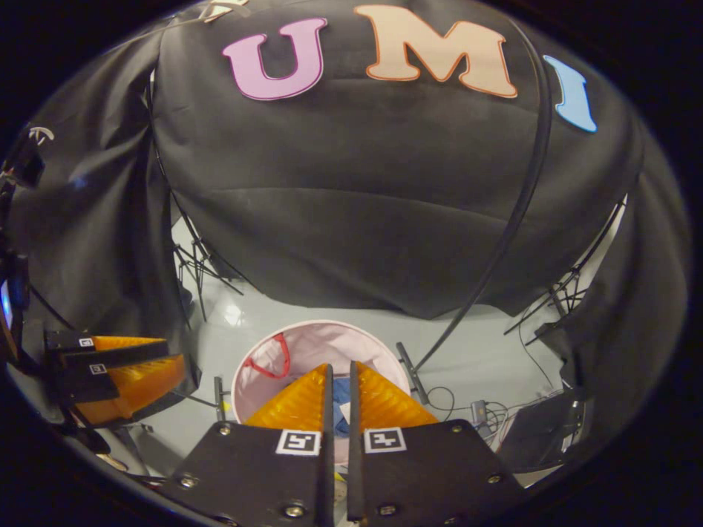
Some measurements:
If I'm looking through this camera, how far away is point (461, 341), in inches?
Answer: 41.3
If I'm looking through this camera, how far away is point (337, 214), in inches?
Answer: 23.7
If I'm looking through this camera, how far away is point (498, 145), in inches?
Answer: 15.8
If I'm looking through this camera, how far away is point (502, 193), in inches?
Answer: 18.8
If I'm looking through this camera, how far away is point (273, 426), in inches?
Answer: 2.8
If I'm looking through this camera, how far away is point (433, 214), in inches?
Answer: 22.0
